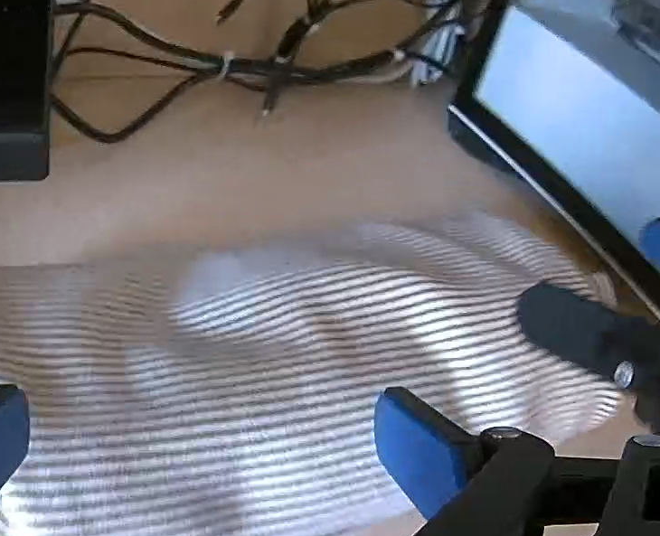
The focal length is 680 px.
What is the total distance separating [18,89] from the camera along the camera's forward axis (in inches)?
8.03

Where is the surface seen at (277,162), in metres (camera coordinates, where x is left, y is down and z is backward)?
(0.035, -0.070, -0.450)

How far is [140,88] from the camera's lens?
17.44 inches

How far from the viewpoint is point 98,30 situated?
1.338 ft

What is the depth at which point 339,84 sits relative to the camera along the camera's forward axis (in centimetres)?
57.1

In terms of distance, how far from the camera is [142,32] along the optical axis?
429 mm

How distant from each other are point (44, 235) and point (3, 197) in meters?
0.037

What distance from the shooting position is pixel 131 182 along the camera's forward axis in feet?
1.238

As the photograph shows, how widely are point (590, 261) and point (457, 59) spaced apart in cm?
23.4

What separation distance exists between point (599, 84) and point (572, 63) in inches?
1.17

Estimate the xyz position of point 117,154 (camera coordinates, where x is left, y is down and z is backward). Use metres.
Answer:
(0.127, -0.069, -0.392)

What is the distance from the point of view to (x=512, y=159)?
1.742 feet

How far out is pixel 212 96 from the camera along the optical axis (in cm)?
48.1

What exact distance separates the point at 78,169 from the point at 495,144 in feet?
1.101

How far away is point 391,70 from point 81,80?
28.3 centimetres

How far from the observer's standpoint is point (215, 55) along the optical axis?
46.6cm

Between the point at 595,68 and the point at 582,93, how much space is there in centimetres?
2.2

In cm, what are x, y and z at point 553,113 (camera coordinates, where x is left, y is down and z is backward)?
(-17.6, -11.5, -49.6)
